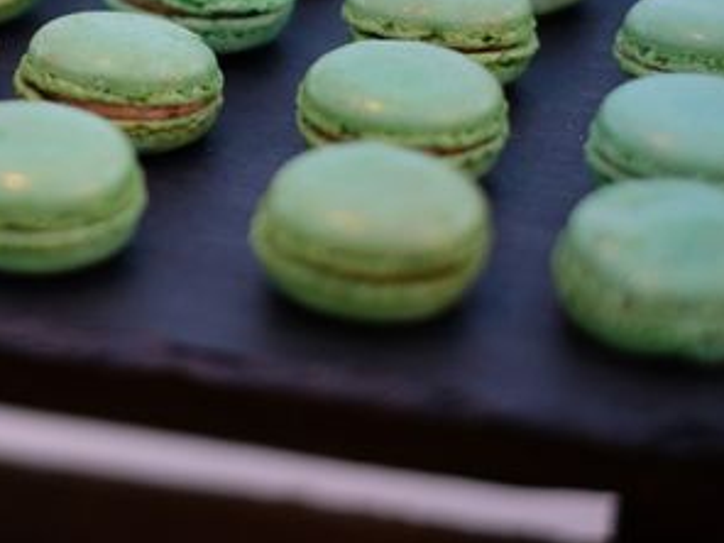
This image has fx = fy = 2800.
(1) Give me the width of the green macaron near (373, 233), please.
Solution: 47 mm
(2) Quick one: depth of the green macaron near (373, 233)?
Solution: 550 mm
